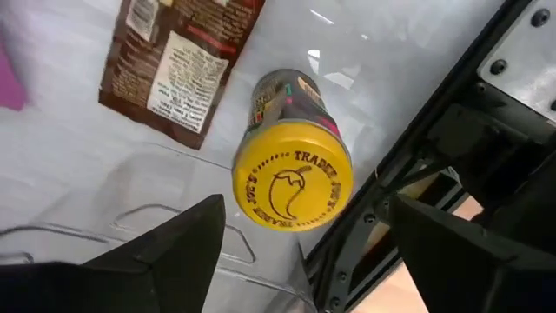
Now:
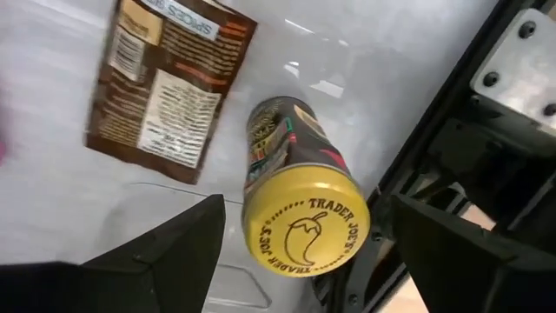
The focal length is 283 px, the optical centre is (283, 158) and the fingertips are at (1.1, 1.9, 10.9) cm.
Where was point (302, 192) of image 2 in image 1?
[289, 144]
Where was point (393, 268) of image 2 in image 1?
[385, 252]
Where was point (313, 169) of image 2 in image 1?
[302, 125]
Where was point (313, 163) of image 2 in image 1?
[303, 120]
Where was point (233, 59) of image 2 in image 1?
[242, 26]
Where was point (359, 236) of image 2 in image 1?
[341, 195]
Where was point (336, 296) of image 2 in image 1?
[324, 273]
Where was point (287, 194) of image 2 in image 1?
[275, 145]
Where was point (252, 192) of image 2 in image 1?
[243, 143]
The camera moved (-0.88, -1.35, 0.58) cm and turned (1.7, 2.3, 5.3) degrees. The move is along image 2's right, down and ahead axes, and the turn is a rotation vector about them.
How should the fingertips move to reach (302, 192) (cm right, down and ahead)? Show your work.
Same point in image 1: (289, 144)
Lens distortion: small
Without the rotation = (289, 144) rotated by (-1.7, -2.3, -5.3) degrees = (277, 152)
Parallax in y = 152 − 192 = -40 px
Pixels from centre = 152 − 158 = -6 px
Depth = (focal length × move down − pixels from centre × move ahead) ÷ parallax = (283 × (-1.35) − (-6) × 0.58) ÷ (-40) = (-382.05 − (-3.48)) ÷ (-40) = -378.57 ÷ (-40) = 9.5 cm
Right of the camera = (x − centre x) × depth ÷ focal length = (302 − 283) × 9.5 ÷ 283 = 0.6 cm
Down from the camera = (y − centre y) × depth ÷ focal length = (192 − 158) × 9.5 ÷ 283 = 1.1 cm
From the fingertips = (right, down, depth) − fingertips = (0.6, 1.1, 9.5) − (1.1, 1.9, 10.9) = (-0.5, -0.8, -1.4) cm
If I closed now, would that point be between the fingertips? maybe
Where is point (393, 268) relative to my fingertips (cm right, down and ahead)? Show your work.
Same point in image 1: (385, 252)
Lens distortion: small
Without the rotation = (385, 252) rotated by (-1.7, -2.3, -5.3) degrees = (382, 251)
Parallax in y = 251 − 268 = -17 px
Pixels from centre = 251 − 158 = 93 px
Depth = (focal length × move down − pixels from centre × move ahead) ÷ parallax = (283 × (-1.35) − 93 × 0.58) ÷ (-17) = (-382.05 − 53.94) ÷ (-17) = -435.99 ÷ (-17) = 25.6 cm
Right of the camera = (x − centre x) × depth ÷ focal length = (393 − 283) × 25.6 ÷ 283 = 10.0 cm
Down from the camera = (y − centre y) × depth ÷ focal length = (268 − 158) × 25.6 ÷ 283 = 10.0 cm
From the fingertips = (right, down, depth) − fingertips = (10.0, 10.0, 25.6) − (1.1, 1.9, 10.9) = (8.9, 8.1, 14.7) cm
If I closed now, would that point be between the fingertips? no
